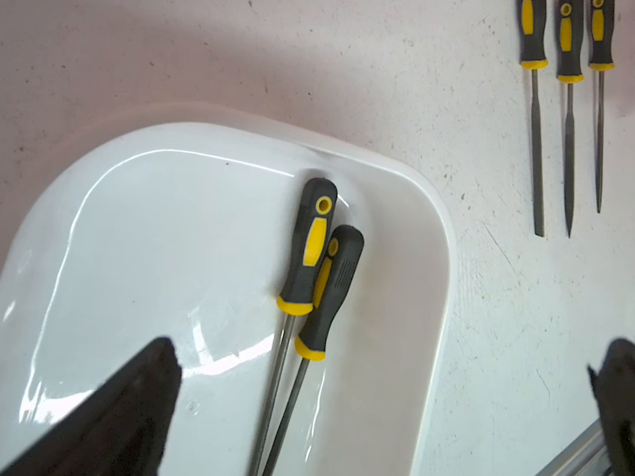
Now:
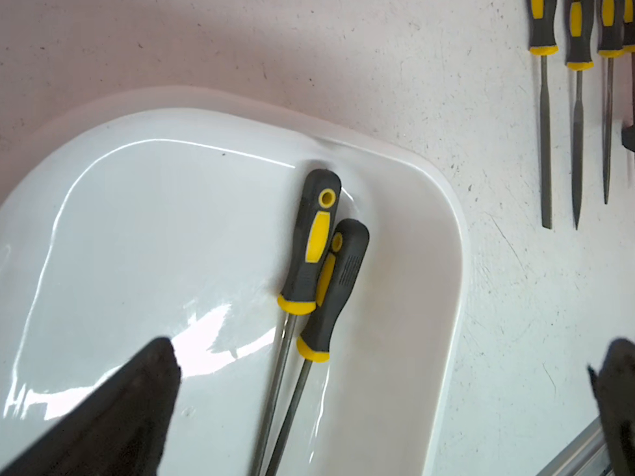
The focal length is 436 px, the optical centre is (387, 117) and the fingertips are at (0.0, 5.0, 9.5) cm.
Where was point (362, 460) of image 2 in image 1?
[356, 456]
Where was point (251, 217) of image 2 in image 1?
[253, 223]
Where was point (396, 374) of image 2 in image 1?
[388, 373]
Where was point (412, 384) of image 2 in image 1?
[403, 382]
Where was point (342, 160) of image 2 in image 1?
[339, 169]
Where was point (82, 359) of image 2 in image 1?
[92, 356]
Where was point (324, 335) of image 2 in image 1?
[321, 335]
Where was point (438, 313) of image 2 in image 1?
[427, 315]
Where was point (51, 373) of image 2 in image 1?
[66, 365]
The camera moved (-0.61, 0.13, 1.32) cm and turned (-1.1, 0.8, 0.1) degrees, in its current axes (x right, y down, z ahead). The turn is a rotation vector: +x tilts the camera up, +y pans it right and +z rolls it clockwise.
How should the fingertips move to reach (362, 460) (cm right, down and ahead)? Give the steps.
Match in image 1: (356, 456)
Lens distortion: small
Without the rotation = (356, 456) rotated by (1.1, -0.8, -0.1) degrees = (351, 443)
Disparity in y = 443 - 460 = -17 px
Pixels from centre = 443 - 117 = 326 px
Depth = (focal length * move down - pixels from centre * move ahead) / disparity = (436 * 0.13 - 326 * 1.32) / (-17) = (56.68 - 430.32) / (-17) = -373.64 / (-17) = 22.0 cm
Right of the camera ≈ -1.3 cm
Down from the camera ≈ 16.3 cm
Offset = (right, down, depth) - fingertips = (-1.3, 16.3, 22.0) - (0.0, 5.0, 9.5) = (-1.3, 11.3, 12.5) cm
Would closing now pinch that exact spot? no
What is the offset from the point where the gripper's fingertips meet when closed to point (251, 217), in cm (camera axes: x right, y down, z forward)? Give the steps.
Match in image 1: (253, 223)
Lens distortion: small
Without the rotation = (253, 223) rotated by (1.1, -0.8, -0.1) degrees = (247, 215)
Disparity in x = 247 - 251 = -4 px, too small to triangulate
Depth ≈ 19.5 cm
Right of the camera ≈ -6.0 cm
Down from the camera ≈ 4.2 cm
Offset = (right, down, depth) - fingertips = (-6.0, 4.2, 19.5) - (0.0, 5.0, 9.5) = (-6.0, -0.8, 10.0) cm
Would closing now pinch that exact spot? no
